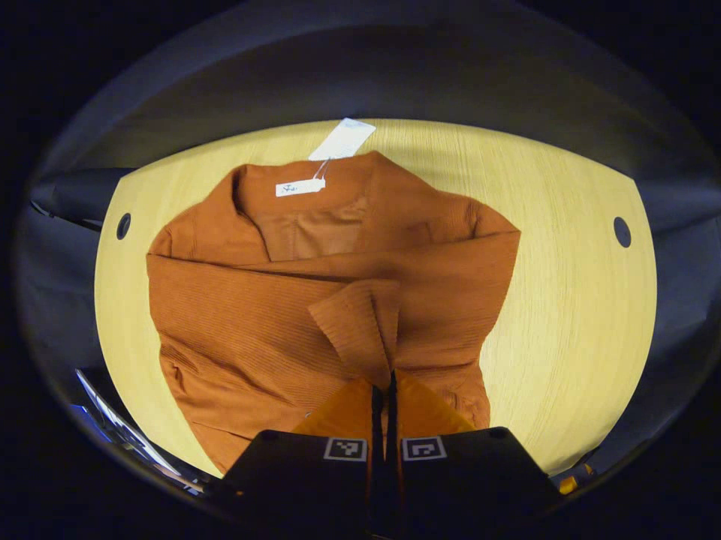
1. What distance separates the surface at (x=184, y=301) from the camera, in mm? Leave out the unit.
228
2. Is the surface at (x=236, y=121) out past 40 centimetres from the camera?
nope
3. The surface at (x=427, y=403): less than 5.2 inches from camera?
yep
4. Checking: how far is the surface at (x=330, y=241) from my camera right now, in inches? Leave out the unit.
9.0
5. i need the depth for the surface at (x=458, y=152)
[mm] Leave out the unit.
228
